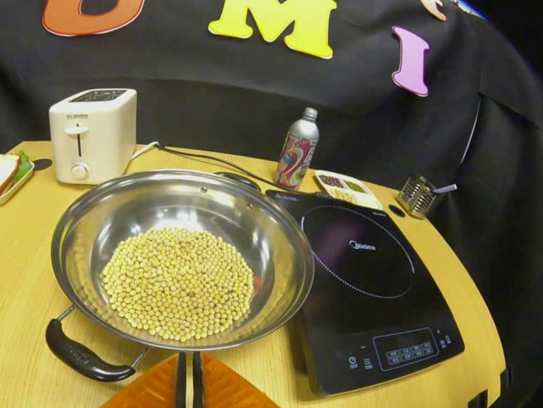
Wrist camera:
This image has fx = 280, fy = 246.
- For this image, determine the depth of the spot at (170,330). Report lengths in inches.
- About 8 inches.
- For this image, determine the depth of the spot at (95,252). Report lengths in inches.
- About 9 inches.
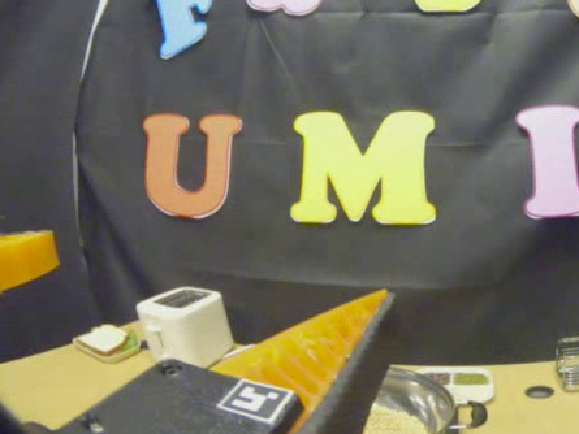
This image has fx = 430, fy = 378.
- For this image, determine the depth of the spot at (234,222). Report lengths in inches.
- About 45 inches.
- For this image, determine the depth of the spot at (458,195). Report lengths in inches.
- About 37 inches.
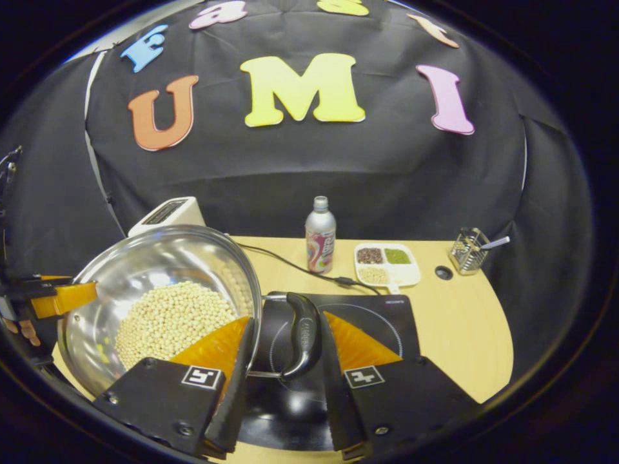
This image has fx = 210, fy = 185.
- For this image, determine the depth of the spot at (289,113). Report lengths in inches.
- About 21 inches.
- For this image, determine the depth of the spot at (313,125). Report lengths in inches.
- About 22 inches.
